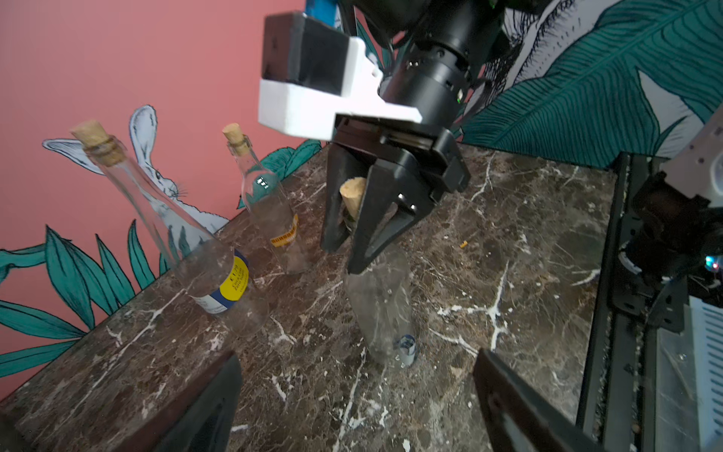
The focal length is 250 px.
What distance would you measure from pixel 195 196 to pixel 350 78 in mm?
611

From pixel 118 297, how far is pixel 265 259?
0.32 meters

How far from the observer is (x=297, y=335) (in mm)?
413

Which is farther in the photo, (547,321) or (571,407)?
(547,321)

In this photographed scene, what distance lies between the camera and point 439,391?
329mm

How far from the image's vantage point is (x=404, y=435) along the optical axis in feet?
1.00

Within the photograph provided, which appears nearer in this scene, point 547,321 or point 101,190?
point 547,321

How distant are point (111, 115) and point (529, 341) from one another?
0.76 m

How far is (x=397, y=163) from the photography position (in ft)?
0.51

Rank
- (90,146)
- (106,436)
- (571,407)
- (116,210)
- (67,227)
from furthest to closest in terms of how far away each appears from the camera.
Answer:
1. (116,210)
2. (67,227)
3. (106,436)
4. (571,407)
5. (90,146)

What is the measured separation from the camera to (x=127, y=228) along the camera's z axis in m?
0.52

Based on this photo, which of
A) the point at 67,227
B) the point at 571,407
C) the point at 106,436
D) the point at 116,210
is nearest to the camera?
the point at 571,407

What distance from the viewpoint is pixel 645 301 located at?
13.82 inches

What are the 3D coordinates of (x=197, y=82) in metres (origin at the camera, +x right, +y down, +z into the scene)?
(-0.336, -0.273, 0.541)

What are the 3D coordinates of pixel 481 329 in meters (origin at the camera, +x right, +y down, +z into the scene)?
(0.185, 0.151, 0.372)

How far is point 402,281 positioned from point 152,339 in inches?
19.10

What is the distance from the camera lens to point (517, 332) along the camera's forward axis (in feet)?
1.18

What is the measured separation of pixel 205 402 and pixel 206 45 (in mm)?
660

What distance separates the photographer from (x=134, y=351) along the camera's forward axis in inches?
17.46

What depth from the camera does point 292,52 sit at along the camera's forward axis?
0.328 ft

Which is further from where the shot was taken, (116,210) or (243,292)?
(116,210)

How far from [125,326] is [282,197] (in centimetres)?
39.8

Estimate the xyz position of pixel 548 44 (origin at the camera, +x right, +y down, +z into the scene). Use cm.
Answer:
(41.1, -34.6, 53.7)
